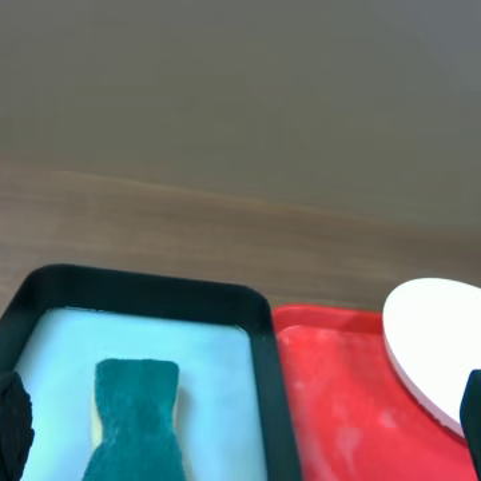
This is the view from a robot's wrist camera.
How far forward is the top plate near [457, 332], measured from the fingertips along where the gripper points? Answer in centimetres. 26.2 centimetres
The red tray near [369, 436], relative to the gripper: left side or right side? Right
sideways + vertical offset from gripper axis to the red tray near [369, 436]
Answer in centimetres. Right 8.7 centimetres, then down 18.5 centimetres
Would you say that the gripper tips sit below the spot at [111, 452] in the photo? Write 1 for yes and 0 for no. 0
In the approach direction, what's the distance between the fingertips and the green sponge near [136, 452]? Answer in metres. 0.086 metres
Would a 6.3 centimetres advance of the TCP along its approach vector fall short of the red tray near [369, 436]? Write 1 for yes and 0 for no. 1
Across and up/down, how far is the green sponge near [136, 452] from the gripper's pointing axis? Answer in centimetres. Left 5.8 centimetres, then down 13.0 centimetres
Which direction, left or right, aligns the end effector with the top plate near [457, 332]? Right
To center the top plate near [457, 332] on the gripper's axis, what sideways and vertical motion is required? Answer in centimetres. Right 20.1 centimetres, then down 18.7 centimetres
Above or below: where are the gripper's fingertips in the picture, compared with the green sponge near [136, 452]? Above
